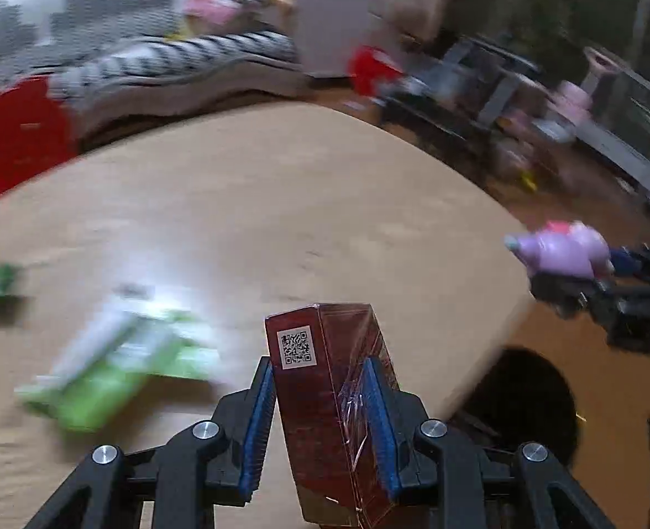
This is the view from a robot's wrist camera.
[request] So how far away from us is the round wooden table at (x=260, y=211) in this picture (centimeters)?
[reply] Around 33.7 centimetres
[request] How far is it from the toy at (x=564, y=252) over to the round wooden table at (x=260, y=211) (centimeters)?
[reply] Around 27.3 centimetres
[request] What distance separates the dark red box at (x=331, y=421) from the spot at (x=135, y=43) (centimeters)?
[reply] Around 152.5 centimetres
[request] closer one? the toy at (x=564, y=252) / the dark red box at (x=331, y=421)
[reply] The dark red box
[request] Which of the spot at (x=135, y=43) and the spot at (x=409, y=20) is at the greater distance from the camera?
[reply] The spot at (x=409, y=20)
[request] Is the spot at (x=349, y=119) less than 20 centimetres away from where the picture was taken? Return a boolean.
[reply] False
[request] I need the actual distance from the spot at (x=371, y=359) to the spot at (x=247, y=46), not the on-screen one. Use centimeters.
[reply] Around 116.0 centimetres
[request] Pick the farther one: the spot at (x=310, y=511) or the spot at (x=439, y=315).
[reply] The spot at (x=439, y=315)
